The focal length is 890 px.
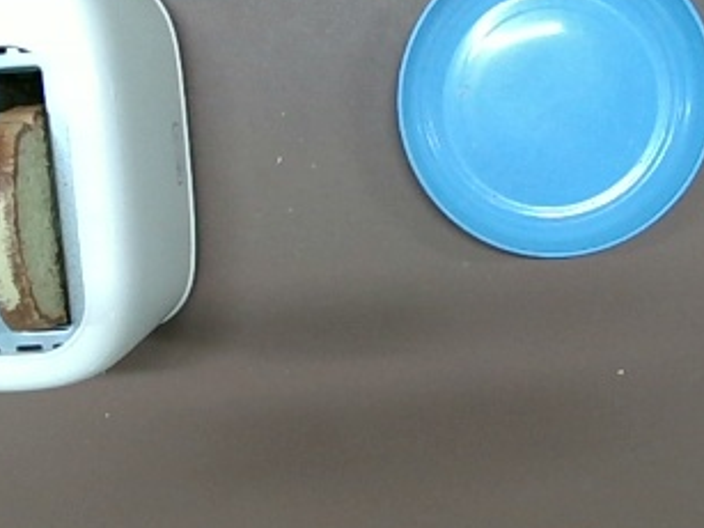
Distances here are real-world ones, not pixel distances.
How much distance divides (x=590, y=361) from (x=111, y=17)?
14.77 inches

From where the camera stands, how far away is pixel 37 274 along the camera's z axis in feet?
1.338

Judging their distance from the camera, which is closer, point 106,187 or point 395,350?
point 106,187

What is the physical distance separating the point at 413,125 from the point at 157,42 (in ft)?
0.551

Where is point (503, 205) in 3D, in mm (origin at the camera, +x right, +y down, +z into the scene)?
(97, -38, 570)

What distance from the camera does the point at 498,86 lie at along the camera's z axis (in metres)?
0.558

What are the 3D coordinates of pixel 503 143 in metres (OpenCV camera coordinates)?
(0.096, -0.077, 0.564)

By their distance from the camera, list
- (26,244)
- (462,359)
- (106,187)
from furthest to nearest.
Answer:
(462,359) → (106,187) → (26,244)

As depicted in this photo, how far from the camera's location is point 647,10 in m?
0.542

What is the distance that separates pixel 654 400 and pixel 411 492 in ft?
0.579

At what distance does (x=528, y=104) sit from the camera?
0.560 metres

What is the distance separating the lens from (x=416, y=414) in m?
0.608

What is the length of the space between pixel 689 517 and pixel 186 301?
0.375 meters

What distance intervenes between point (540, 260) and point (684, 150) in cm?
11.4

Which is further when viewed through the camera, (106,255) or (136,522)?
(136,522)

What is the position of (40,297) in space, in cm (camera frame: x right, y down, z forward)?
(-14.3, 1.5, 40.8)

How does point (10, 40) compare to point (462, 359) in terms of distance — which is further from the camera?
point (462, 359)

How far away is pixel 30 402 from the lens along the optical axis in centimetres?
61.5

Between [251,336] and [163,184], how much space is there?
148 millimetres

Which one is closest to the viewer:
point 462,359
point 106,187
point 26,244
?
point 26,244

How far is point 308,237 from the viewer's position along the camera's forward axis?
0.588 meters

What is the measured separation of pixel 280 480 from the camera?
0.620 meters

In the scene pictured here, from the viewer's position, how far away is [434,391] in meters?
0.605
